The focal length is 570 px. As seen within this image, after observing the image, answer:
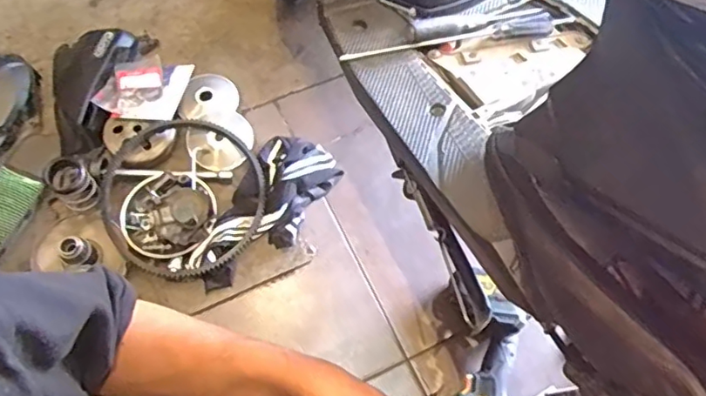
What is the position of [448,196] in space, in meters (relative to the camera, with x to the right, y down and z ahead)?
(0.106, -0.002, 0.640)

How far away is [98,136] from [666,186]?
0.933m

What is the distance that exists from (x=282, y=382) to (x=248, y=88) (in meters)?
0.824

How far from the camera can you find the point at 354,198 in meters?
1.029

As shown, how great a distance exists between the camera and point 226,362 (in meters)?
0.416

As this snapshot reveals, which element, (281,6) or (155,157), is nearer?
(155,157)

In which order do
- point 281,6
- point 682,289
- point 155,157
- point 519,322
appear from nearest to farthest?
1. point 682,289
2. point 519,322
3. point 155,157
4. point 281,6

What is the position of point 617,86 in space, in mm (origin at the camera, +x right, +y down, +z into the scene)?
(197, -83, 428)

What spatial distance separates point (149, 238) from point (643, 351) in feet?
2.485

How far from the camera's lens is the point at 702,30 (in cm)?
36.6

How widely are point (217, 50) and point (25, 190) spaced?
0.451m

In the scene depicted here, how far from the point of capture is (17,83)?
3.469 ft

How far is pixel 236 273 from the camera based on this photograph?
941mm

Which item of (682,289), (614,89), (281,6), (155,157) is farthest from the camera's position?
(281,6)

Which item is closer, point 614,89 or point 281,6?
point 614,89

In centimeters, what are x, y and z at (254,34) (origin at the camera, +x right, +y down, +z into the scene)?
(-20.8, -34.5, 119.5)

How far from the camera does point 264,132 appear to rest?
1.081 meters

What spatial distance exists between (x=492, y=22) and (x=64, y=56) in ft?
2.801

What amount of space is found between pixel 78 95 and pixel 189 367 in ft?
2.647

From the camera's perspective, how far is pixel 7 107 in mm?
1041

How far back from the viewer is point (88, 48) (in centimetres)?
111.3

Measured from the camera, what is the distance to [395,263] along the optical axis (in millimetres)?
983

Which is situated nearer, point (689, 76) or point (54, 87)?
point (689, 76)
